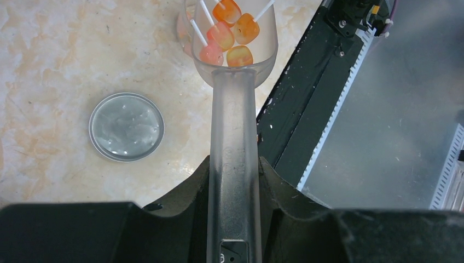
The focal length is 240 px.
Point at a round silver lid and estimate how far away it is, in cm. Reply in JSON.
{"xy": [126, 123], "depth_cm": 29.6}
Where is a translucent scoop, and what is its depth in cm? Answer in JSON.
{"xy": [234, 220], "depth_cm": 10.9}
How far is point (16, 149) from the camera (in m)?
0.254
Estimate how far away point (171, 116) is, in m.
0.319
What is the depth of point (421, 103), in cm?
52.7
